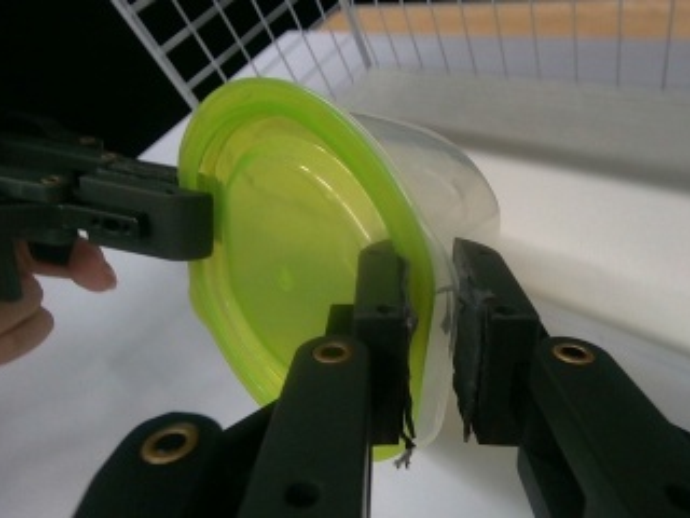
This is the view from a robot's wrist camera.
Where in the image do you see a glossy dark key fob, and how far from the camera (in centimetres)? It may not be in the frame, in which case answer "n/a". n/a
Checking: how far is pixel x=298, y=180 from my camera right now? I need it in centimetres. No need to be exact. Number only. 13
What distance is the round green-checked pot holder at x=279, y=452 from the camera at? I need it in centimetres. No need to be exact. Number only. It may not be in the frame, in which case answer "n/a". n/a
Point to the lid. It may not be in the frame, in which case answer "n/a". x=290, y=216
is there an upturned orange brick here no
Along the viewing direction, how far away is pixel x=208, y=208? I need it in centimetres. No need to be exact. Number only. 15
